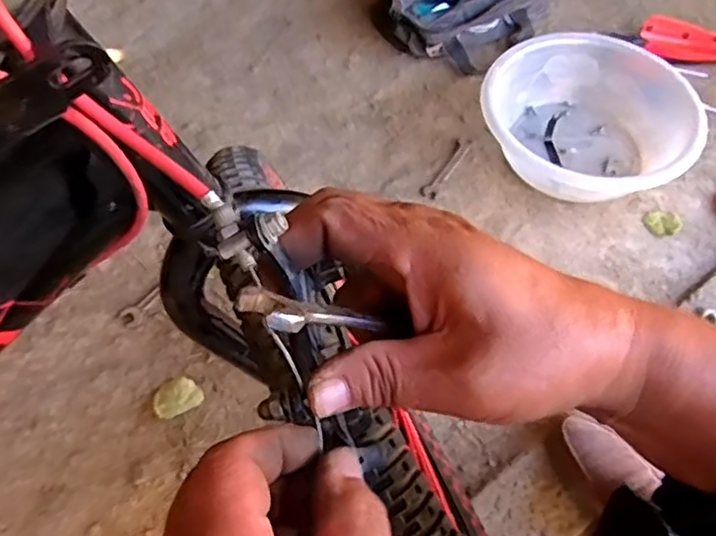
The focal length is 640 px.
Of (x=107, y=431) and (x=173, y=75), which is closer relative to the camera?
(x=107, y=431)

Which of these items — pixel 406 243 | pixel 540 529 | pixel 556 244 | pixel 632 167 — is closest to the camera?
pixel 406 243

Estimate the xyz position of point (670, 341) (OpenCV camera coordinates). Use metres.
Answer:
(0.115, 0.027, 0.234)

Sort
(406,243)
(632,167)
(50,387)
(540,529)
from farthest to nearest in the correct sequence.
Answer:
(632,167)
(50,387)
(540,529)
(406,243)

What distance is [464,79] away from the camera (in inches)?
44.90

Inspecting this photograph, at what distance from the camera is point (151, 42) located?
1161mm

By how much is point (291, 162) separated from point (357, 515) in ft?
2.859

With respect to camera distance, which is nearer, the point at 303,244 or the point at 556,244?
the point at 303,244

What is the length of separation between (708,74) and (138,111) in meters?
1.201

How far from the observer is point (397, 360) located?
0.745 ft

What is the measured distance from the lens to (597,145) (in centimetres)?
109.6

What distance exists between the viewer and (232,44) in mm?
1203

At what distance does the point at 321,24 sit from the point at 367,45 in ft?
0.328

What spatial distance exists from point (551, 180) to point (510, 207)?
3.04 inches

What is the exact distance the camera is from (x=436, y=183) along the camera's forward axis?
3.394 feet

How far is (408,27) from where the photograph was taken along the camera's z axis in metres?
1.120

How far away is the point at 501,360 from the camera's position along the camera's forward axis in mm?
216

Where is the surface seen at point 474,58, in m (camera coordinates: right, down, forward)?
(0.205, -0.368, 1.135)

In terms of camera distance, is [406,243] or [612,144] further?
[612,144]

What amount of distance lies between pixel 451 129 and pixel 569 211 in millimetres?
240

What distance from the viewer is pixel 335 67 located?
118.1cm

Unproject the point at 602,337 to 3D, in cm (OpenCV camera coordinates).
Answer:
(8.8, 2.5, 22.8)

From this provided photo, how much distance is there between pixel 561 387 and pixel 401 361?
0.057 meters
